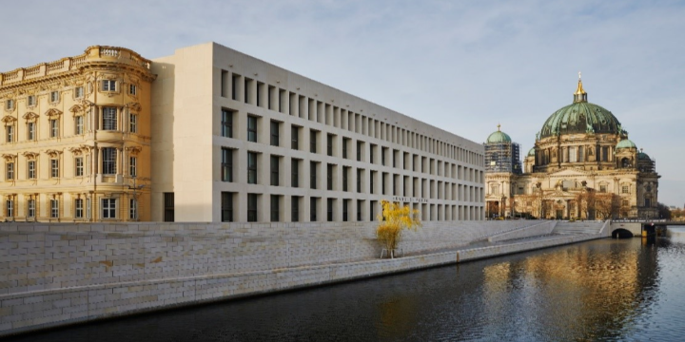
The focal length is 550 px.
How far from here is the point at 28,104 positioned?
1981 inches

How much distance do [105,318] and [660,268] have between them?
5540 centimetres

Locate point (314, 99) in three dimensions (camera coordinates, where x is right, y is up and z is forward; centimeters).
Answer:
(-290, 742, 5772)

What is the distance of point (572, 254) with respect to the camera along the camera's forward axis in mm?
75688

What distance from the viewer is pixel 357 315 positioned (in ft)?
107

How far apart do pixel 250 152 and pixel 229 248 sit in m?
14.0

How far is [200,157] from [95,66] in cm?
1102

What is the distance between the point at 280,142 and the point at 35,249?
28.0 m

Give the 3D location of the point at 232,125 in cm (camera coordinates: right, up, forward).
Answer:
(-946, 392, 4775)

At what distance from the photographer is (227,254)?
3750cm

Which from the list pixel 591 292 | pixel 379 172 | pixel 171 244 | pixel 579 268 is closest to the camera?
pixel 171 244

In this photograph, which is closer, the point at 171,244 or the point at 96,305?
the point at 96,305

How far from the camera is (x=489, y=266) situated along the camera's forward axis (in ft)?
190

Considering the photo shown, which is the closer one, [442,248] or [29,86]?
[29,86]

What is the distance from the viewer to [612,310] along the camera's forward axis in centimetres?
3556

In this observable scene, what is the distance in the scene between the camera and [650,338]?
93.6 ft

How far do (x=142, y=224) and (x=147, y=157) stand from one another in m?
17.0

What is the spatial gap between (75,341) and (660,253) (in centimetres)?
7842

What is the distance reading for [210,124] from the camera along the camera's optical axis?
44812 mm

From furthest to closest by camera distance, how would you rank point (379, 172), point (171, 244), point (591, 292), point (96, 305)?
point (379, 172) → point (591, 292) → point (171, 244) → point (96, 305)

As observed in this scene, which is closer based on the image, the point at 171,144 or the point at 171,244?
the point at 171,244

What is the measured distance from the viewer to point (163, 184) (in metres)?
47.5

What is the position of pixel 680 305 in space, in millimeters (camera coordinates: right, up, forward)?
(23008, -9194, 37719)
